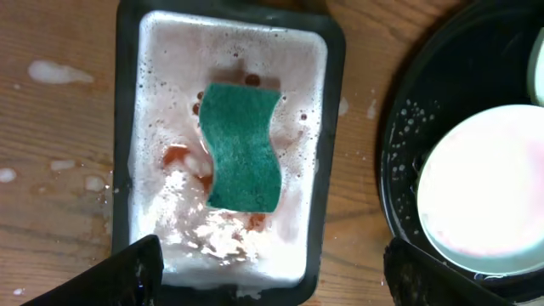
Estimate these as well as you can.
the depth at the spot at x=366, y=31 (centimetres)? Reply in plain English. The spot at x=366, y=31 appears at a camera distance of 28.1cm.
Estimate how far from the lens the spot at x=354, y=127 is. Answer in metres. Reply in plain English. The estimated depth of the spot at x=354, y=127 from the camera is 0.293m.
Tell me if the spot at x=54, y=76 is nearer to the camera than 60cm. yes
